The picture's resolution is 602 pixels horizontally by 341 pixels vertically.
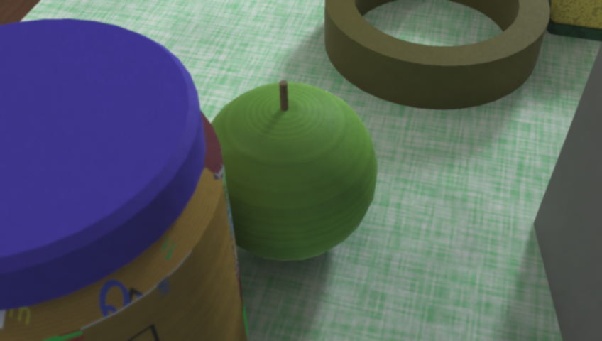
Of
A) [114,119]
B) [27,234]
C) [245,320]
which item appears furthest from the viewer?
[245,320]

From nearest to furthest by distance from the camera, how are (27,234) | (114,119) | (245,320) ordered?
(27,234) < (114,119) < (245,320)

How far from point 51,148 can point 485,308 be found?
0.150 m

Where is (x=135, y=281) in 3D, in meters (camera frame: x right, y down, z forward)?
(-0.033, 0.022, 0.132)

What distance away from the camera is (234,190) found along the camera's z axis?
0.659 ft

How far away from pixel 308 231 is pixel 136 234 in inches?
3.30

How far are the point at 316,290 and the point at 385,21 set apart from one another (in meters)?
0.165

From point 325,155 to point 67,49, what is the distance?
80 mm

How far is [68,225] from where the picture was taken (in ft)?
0.392

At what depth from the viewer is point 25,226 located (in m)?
0.120

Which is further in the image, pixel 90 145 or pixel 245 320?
pixel 245 320

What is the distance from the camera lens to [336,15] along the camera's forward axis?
29.8cm

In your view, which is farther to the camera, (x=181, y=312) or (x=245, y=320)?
(x=245, y=320)

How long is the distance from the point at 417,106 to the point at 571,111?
0.066 metres

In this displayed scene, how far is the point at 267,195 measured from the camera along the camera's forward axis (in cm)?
19.8

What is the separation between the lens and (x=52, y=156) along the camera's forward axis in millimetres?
132

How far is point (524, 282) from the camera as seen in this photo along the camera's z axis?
227 millimetres

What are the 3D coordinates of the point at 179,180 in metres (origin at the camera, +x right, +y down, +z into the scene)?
(-0.024, 0.002, 0.133)

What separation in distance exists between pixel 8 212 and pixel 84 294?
21mm

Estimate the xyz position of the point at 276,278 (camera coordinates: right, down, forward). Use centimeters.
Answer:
(-0.9, 3.8, 23.0)

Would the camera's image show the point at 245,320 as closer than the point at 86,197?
No

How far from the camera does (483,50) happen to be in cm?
27.8

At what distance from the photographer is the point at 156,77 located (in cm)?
14.9
